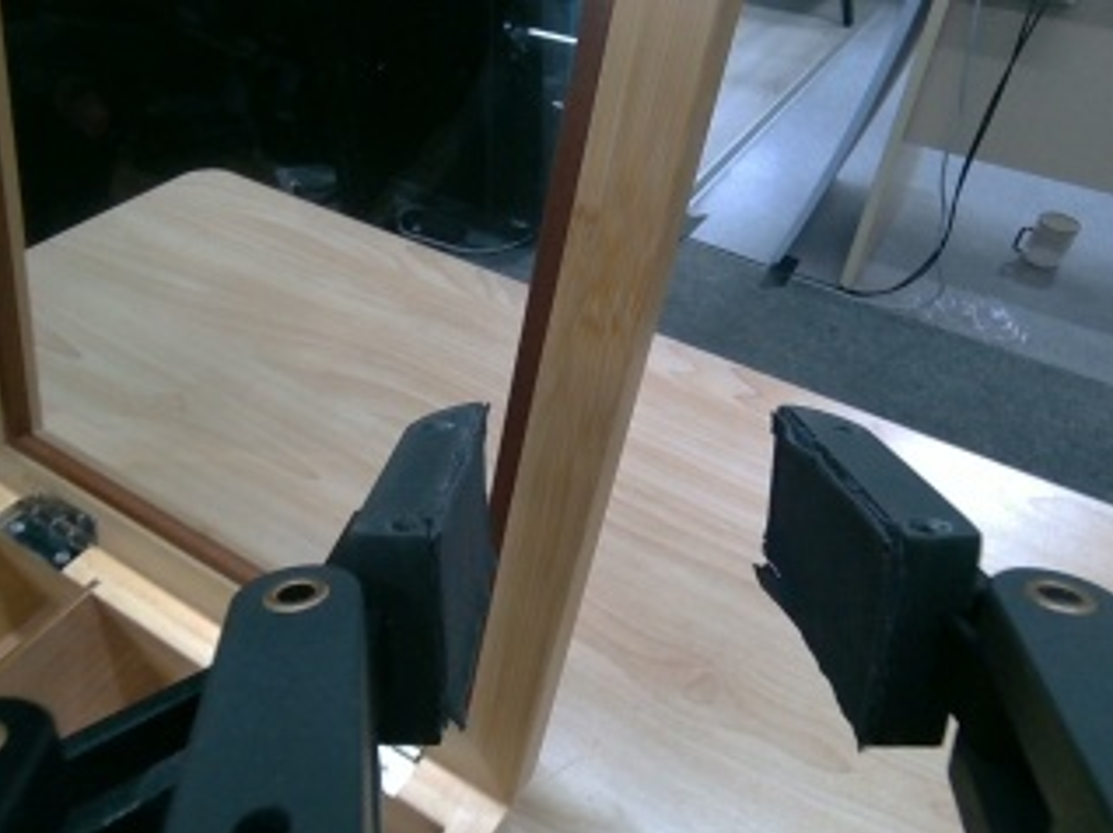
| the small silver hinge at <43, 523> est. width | 2 cm |
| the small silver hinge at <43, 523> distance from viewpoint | 26 cm |
